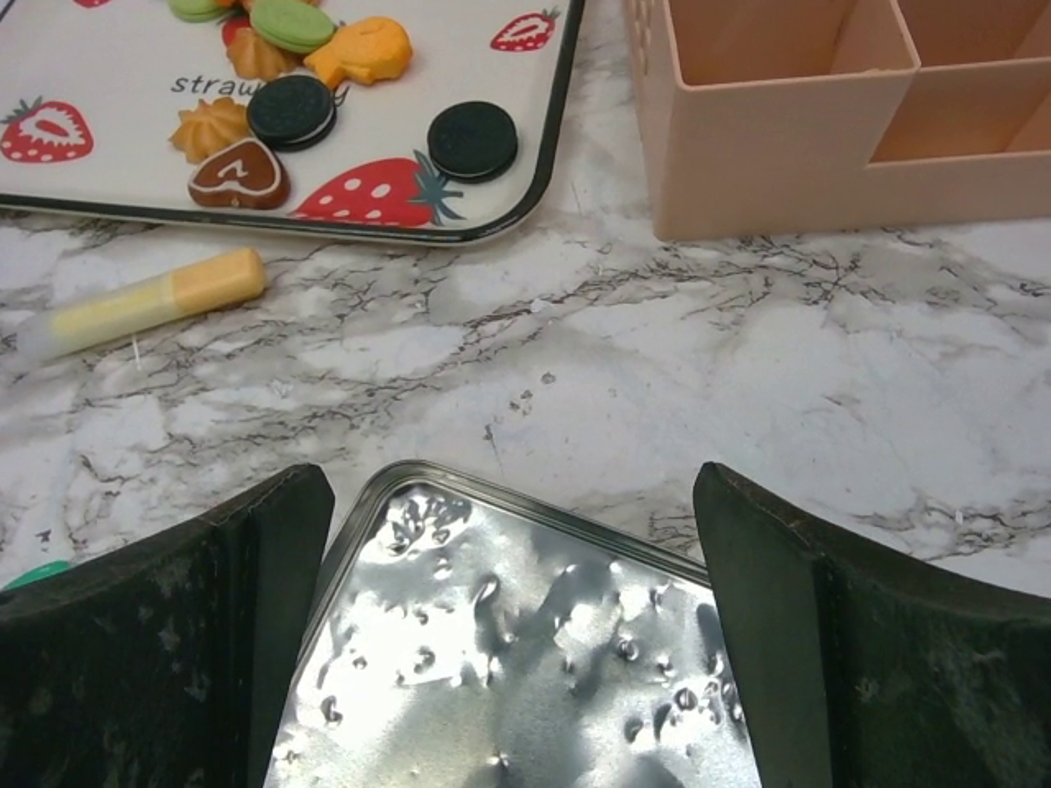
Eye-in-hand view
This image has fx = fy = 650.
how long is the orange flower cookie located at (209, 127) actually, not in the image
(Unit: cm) 4.2
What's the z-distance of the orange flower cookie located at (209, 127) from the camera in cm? 34.0
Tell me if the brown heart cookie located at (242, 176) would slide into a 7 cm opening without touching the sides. Yes
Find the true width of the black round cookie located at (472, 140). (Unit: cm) 4.6
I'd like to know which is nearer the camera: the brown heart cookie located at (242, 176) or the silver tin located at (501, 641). silver tin
